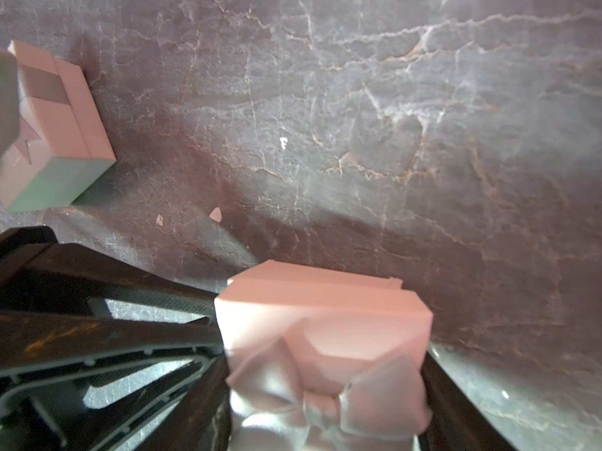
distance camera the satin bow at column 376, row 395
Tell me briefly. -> Its depth is about 7.4 cm.
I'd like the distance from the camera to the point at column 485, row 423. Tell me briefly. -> Looks like 6.3 cm.
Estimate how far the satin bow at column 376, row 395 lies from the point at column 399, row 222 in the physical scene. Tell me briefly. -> Roughly 6.6 cm in a straight line.
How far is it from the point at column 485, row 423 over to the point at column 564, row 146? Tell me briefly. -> Approximately 9.2 cm.
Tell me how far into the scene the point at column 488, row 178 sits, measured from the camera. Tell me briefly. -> About 9.7 cm.
